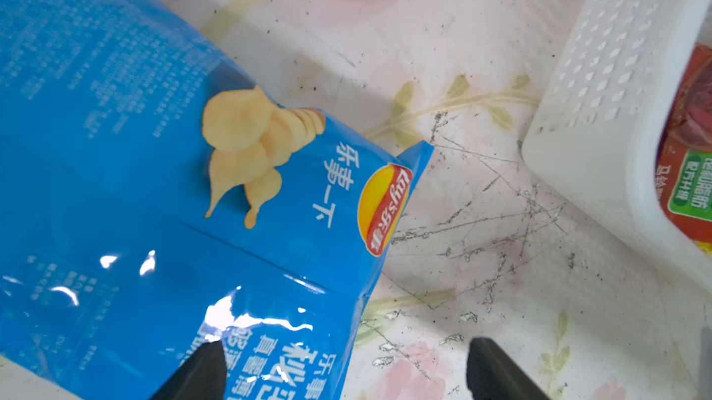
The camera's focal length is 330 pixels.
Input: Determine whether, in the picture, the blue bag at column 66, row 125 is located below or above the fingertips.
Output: above
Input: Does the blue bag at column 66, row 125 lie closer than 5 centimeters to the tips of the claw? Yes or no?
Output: no
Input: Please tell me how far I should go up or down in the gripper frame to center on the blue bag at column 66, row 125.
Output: up by 5.2 centimeters
